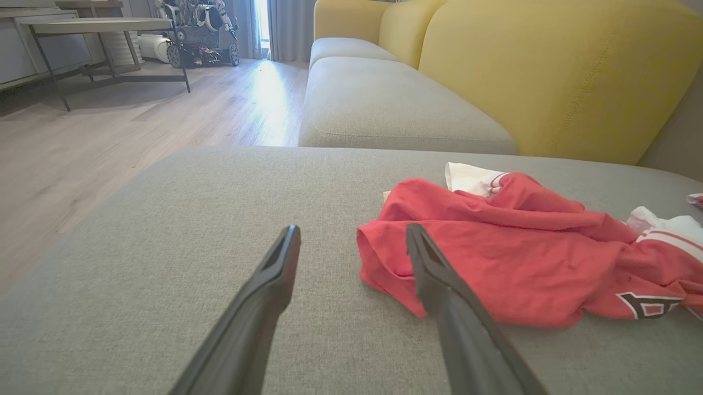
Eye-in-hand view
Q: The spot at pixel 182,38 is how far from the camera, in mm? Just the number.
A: 2630
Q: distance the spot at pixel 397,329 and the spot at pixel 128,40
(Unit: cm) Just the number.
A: 341.0
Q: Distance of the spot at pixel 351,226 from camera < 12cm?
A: No
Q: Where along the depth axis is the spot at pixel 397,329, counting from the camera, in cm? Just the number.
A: 20.1
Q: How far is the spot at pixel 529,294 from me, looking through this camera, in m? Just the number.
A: 0.198
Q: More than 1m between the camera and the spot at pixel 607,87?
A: No
